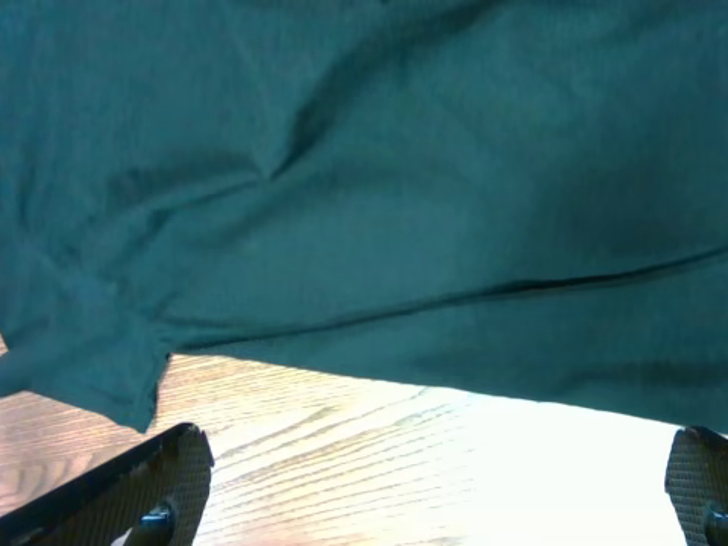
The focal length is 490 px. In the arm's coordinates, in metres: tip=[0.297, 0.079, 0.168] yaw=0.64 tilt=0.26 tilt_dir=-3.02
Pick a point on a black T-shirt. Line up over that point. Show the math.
Black T-shirt: pixel (561, 202)
Where the gripper would land: (517, 242)
Error right in the image ~ 0.021 m
Error up in the image ~ 0.022 m
Image right, in the arm's axes = (cos(yaw), sin(yaw)) = (cos(0.64), sin(0.64)) = (0.802, 0.597)
Image up, in the arm's axes = (-sin(yaw), cos(yaw)) = (-0.597, 0.802)
Move = error right * image right + error up * image up = 0.021 * (0.802, 0.597) + 0.022 * (-0.597, 0.802) = (0.004, 0.030) m
Target = tip + move = (0.297, 0.079) + (0.004, 0.030) = (0.301, 0.109) m
Length of the move = sqrt(0.004**2 + 0.030**2) = 0.030 m
Lined up already (within 0.02 m)? 0.030 >= 0.02, so no
